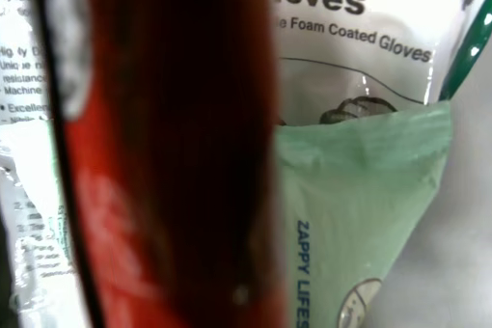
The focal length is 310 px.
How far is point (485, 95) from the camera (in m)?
0.096
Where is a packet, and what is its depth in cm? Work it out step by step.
Location: (381, 39)
Endpoints: (279, 53), (478, 53)
Span in the image = 478 - 279 = 199 px
True span: about 5.3 cm
Distance from the camera = focal length * true span / span in the image = 310 * 5.3 / 199 = 8.3 cm
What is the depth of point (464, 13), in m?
0.081
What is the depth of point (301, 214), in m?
0.071
